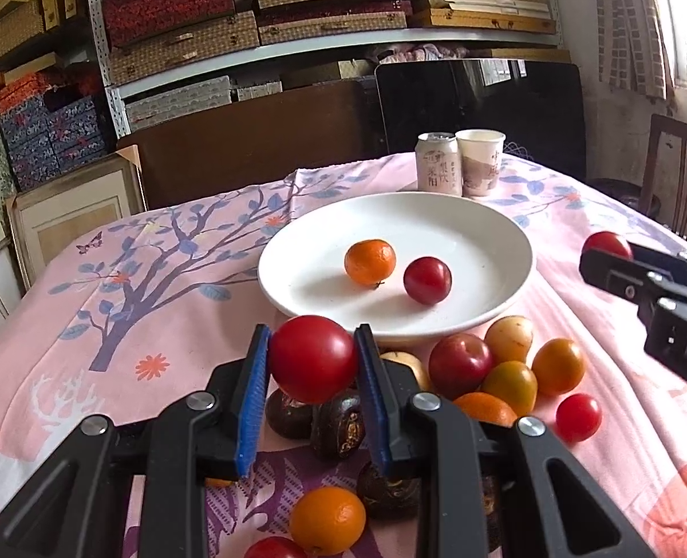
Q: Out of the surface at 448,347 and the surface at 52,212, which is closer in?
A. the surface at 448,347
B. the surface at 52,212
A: A
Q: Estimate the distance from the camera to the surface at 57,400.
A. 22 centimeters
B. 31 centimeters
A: A
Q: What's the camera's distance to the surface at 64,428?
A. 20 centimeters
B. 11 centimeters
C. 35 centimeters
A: A
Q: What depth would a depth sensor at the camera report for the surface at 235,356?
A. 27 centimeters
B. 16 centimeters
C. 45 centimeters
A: A
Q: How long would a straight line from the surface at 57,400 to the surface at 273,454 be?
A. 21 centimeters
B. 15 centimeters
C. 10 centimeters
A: A
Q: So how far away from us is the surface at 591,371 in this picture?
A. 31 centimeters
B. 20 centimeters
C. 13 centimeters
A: B
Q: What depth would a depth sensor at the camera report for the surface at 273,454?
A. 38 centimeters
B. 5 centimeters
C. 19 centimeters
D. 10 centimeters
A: C
